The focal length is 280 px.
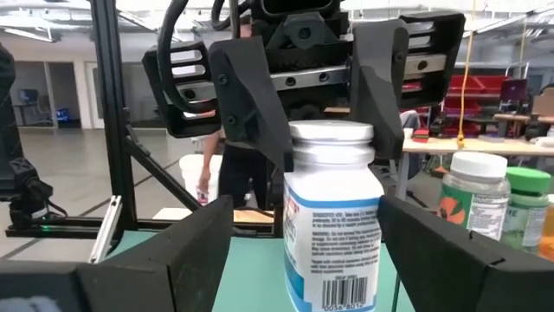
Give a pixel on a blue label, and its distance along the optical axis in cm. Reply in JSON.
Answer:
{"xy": [333, 220], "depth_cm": 10.9}

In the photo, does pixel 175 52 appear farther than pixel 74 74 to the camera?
No

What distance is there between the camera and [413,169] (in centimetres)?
297.0

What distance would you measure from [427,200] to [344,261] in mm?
3332

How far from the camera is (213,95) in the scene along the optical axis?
174 mm

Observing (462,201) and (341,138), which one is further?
(462,201)

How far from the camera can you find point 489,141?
2.59m

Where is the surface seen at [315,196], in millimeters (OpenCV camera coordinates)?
(14, 15, 109)

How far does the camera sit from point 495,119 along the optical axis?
11.415 feet

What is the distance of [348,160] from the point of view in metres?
0.11

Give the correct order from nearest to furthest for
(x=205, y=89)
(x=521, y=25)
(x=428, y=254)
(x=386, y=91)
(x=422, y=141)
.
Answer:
(x=428, y=254), (x=386, y=91), (x=205, y=89), (x=422, y=141), (x=521, y=25)

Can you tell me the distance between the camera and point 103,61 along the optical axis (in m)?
0.55

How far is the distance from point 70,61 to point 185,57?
5.89 meters

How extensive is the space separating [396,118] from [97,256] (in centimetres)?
62.1

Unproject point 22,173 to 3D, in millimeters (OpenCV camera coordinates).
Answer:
(-564, 36, 610)

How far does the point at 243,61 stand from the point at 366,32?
66 mm

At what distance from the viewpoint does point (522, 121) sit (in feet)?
9.37

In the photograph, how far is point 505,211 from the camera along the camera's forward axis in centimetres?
31.2
